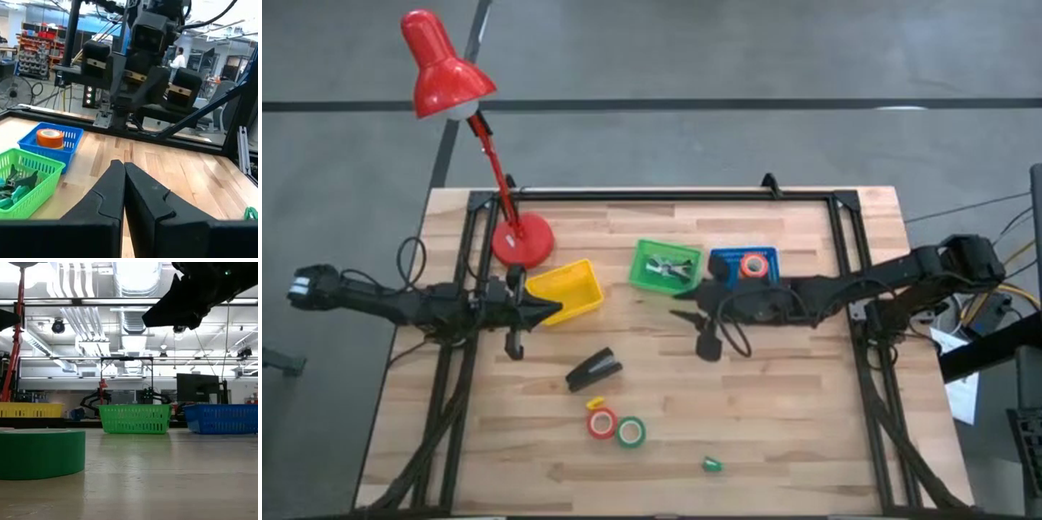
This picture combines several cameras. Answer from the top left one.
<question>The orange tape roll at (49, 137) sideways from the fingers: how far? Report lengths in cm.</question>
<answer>Left 13.0 centimeters</answer>
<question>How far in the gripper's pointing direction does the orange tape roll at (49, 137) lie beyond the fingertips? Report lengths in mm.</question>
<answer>Roughly 389 millimeters</answer>
